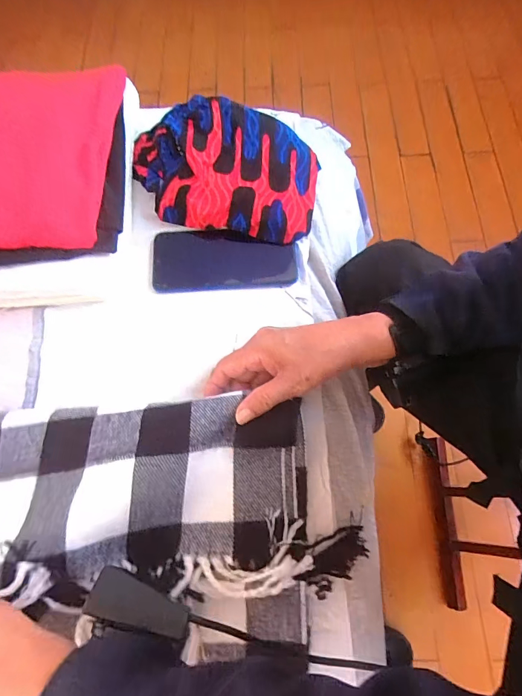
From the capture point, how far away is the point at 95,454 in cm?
34.5

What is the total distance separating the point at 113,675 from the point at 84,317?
13.02 inches

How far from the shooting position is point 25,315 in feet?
1.458

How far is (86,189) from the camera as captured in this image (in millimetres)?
413

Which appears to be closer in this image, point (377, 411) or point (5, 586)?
point (5, 586)

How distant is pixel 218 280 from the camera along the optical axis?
44.7cm

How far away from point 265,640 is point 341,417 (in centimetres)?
20.9

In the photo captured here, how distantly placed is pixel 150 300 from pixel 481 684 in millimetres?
842

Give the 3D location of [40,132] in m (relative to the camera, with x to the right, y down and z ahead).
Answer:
(-0.228, -0.224, 0.416)

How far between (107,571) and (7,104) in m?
0.470

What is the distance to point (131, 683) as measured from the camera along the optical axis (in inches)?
8.85

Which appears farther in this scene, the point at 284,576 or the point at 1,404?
the point at 1,404

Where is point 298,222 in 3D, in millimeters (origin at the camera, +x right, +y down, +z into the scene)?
(42, -142, 443)

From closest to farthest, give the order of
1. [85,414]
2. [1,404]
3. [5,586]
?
[5,586] → [85,414] → [1,404]

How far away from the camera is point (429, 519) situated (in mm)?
799

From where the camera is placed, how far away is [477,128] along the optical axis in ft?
4.144

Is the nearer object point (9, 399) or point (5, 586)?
point (5, 586)

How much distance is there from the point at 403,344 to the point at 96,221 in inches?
13.11

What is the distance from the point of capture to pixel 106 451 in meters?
0.344

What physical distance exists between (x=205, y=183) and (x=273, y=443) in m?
0.295

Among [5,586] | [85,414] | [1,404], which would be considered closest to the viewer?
[5,586]

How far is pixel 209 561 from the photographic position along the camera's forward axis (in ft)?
1.081

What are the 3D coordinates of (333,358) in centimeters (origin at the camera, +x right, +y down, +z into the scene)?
(6.6, 0.9, 35.1)
